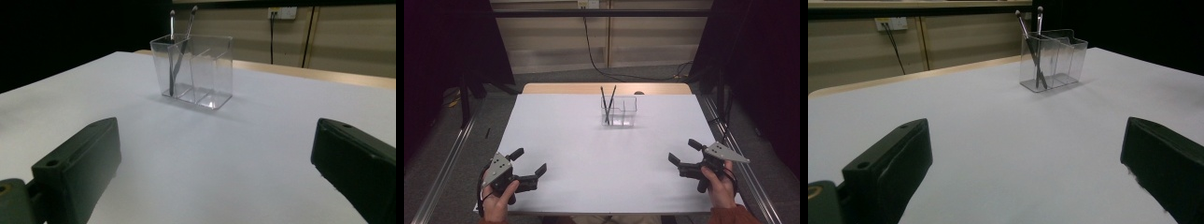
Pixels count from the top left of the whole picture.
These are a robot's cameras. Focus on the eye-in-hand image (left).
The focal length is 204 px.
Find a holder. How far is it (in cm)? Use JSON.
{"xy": [194, 70], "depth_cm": 30.6}
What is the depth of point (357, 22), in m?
1.14
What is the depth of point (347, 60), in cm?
125.9
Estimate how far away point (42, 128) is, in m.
0.33
